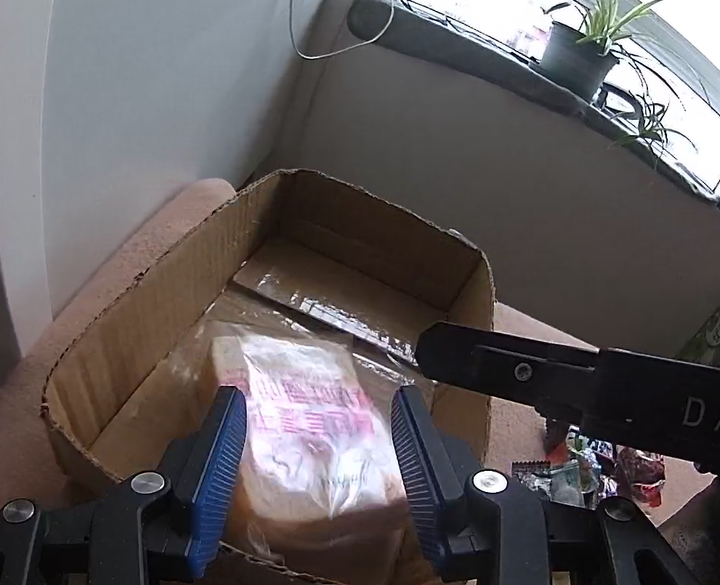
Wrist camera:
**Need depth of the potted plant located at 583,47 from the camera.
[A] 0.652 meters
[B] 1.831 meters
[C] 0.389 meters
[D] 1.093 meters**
A

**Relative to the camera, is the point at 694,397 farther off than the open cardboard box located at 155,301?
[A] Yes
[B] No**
B

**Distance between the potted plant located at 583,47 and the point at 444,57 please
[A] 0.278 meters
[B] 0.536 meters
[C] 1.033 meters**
A

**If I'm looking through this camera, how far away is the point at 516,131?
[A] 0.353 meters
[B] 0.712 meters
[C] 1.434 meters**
B

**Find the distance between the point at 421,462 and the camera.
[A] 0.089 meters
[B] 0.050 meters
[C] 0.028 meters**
A

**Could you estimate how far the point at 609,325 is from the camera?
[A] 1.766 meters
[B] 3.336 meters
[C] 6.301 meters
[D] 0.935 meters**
D

